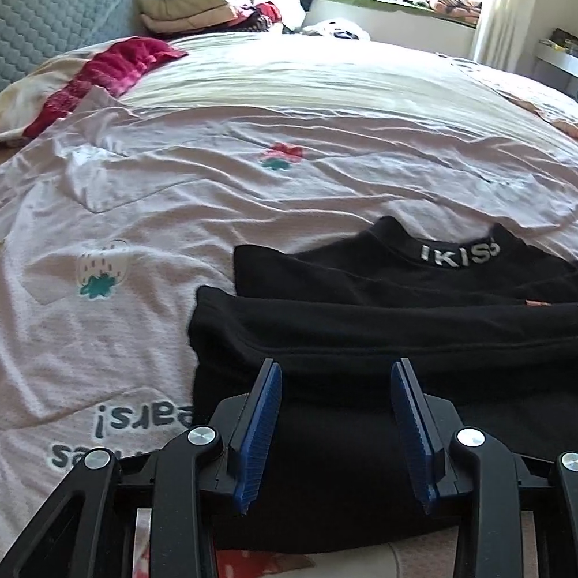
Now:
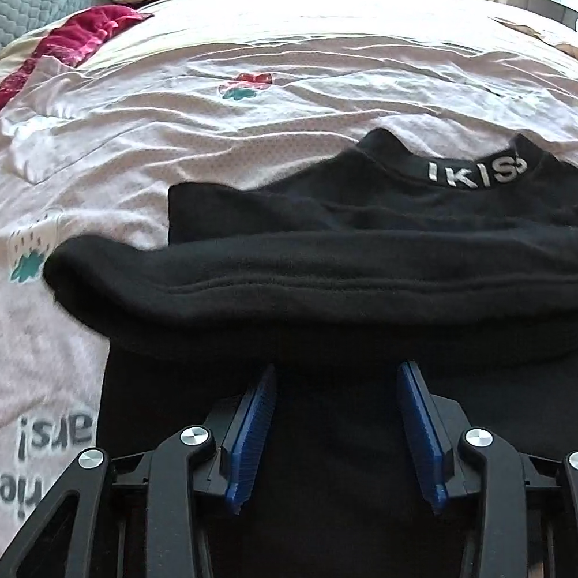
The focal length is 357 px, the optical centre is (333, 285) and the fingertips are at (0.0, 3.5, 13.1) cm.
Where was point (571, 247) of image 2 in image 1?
[520, 322]
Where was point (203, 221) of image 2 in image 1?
[266, 281]
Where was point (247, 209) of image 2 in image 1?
[298, 275]
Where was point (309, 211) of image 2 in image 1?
[338, 279]
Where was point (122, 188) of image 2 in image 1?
[183, 235]
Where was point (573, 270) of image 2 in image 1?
[518, 339]
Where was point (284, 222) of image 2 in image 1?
[322, 285]
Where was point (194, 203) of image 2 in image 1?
[257, 265]
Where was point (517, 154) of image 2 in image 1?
[493, 240]
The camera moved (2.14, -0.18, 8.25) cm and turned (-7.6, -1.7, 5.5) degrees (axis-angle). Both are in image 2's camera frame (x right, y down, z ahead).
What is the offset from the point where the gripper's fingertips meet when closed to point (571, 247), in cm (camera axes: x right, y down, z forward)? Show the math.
Match in image 1: (520, 322)
Lens distortion: too large to triangulate
Estimated depth ≈ 14.4 cm
Right of the camera ≈ 11.5 cm
Down from the camera ≈ -1.8 cm
From the fingertips = (right, down, depth) - fingertips = (11.5, -1.8, 14.4) - (0.0, 3.5, 13.1) = (11.5, -5.3, 1.3) cm
Between the fingers? no
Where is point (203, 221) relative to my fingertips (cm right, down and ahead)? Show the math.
Match in image 1: (266, 281)
Lens distortion: too large to triangulate
Estimated depth ≈ 17.0 cm
Right of the camera ≈ -6.6 cm
Down from the camera ≈ -3.2 cm
From the fingertips = (right, down, depth) - fingertips = (-6.6, -3.2, 17.0) - (0.0, 3.5, 13.1) = (-6.6, -6.7, 3.9) cm
Between the fingers? no
